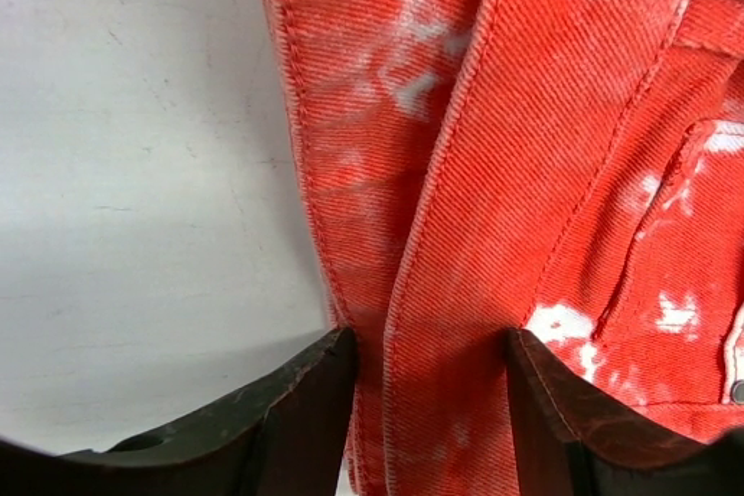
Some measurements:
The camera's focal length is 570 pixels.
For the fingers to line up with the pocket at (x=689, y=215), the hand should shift 6.9 cm to the right.
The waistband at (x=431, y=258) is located 3.2 cm from the end effector's fingertips.
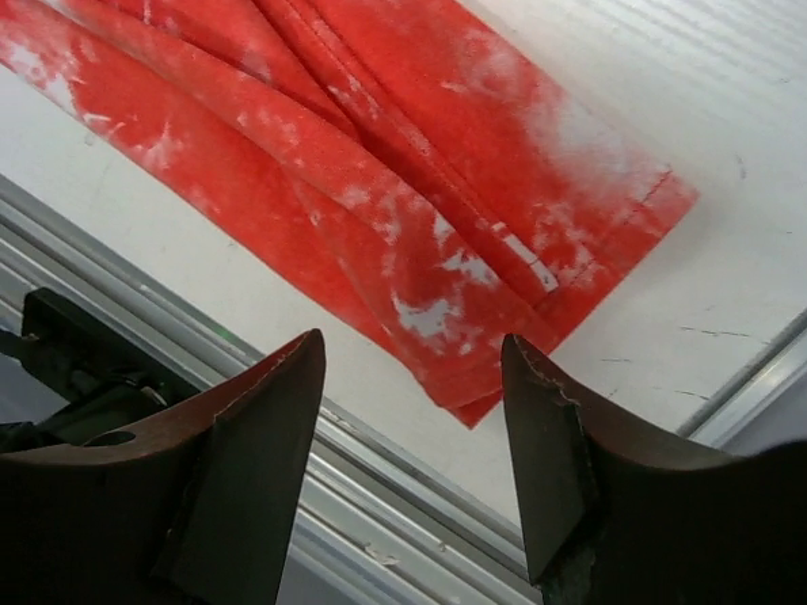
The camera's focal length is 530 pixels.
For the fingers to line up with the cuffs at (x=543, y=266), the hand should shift 4.9 cm to the right.
